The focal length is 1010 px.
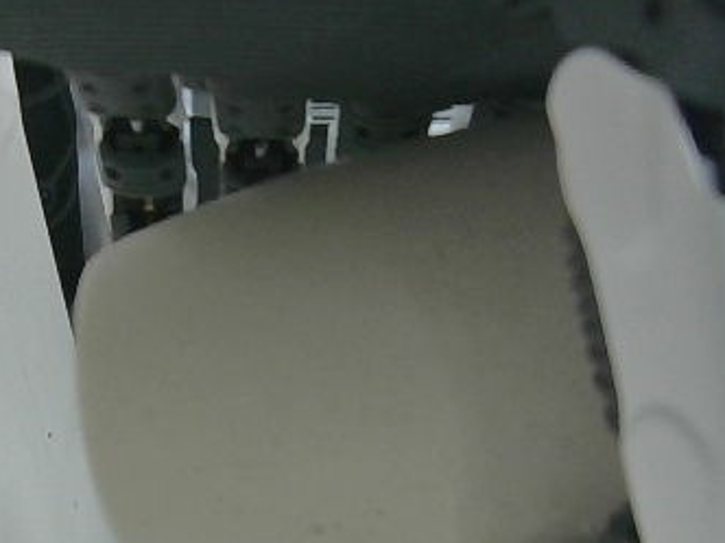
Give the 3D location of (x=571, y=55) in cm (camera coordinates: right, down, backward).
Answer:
(1.6, -1.6, -8.0)

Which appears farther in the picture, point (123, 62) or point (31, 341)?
point (31, 341)

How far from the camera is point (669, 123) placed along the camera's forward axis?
7.5 centimetres

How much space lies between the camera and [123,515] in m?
0.12

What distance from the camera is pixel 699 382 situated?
8.1cm

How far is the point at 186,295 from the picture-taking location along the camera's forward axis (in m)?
0.12

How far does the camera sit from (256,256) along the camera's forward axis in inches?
4.67

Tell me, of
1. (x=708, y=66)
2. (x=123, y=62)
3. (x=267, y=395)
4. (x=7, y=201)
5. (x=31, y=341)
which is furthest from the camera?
(x=31, y=341)

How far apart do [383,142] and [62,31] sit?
0.166 ft

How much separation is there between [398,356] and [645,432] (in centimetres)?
3.1

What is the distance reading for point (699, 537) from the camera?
3.36 inches

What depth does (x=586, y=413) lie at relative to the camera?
0.11 meters

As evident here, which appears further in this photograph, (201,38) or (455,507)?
(455,507)

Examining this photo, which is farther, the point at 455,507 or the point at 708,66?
the point at 455,507

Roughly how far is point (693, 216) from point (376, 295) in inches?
1.70

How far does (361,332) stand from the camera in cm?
11.2

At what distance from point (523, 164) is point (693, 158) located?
0.04 meters

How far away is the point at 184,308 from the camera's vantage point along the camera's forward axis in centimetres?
11.9

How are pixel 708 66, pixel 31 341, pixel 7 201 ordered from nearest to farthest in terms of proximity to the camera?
pixel 708 66
pixel 7 201
pixel 31 341

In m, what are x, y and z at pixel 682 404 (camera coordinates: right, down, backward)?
(0.025, 0.011, -0.083)

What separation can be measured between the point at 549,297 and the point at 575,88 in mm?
33

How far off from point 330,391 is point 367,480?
0.42 inches

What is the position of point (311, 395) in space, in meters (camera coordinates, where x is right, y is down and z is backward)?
(-0.006, 0.014, -0.112)
